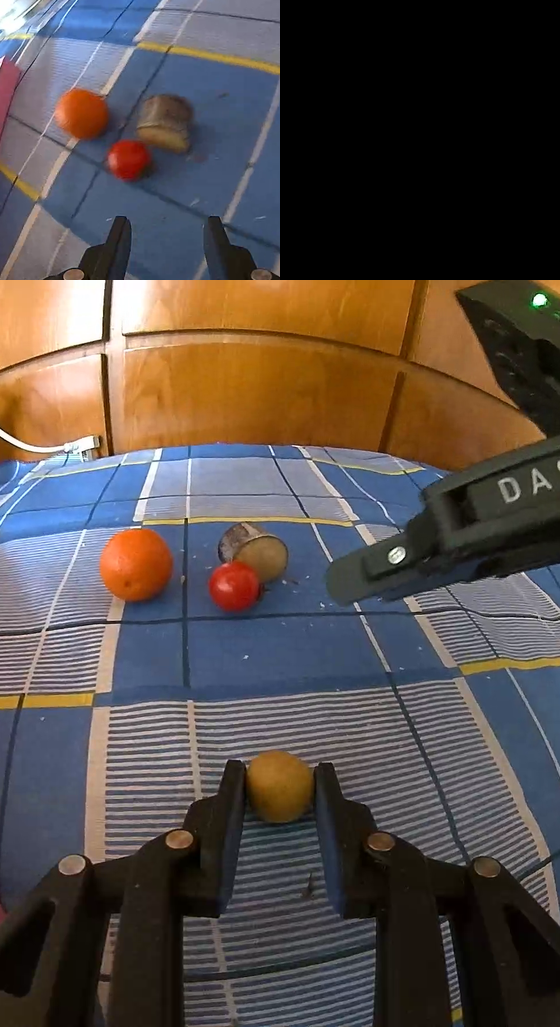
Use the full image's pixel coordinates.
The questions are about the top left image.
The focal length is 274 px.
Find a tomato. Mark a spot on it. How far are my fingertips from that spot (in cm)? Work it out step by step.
Where the fingertips would meet: pixel (168, 226), depth: about 12.9 cm
Tomato: pixel (129, 158), depth: about 16.4 cm
Forward = object depth - fingertip depth = 16.4 - 12.9 = 3.5 cm
Right of the fingertips: about -2.3 cm
Down from the fingertips: about -3.2 cm
Distance = sqrt(forward^2 + right^2 + down^2) = sqrt(3.5^2 + (-2.3)^2 + (-3.2)^2) = 5.3 cm
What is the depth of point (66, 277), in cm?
7.4
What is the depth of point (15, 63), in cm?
30.7
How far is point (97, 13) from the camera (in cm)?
27.8
